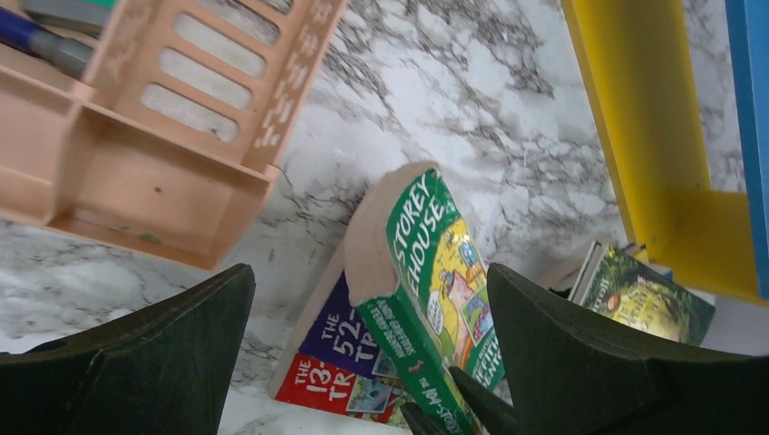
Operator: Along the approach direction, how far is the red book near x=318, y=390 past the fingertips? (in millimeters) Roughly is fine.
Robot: Around 14 mm to go.
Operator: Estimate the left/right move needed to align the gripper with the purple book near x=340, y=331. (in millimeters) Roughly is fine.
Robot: Close to 26 mm to the left.
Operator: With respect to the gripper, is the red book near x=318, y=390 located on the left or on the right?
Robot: Confirmed: left.
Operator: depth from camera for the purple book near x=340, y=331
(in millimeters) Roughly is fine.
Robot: About 277 mm from the camera.
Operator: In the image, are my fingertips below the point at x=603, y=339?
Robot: No.
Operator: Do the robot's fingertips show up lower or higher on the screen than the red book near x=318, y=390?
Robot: In the image, the robot's fingertips appear higher than the red book near x=318, y=390.
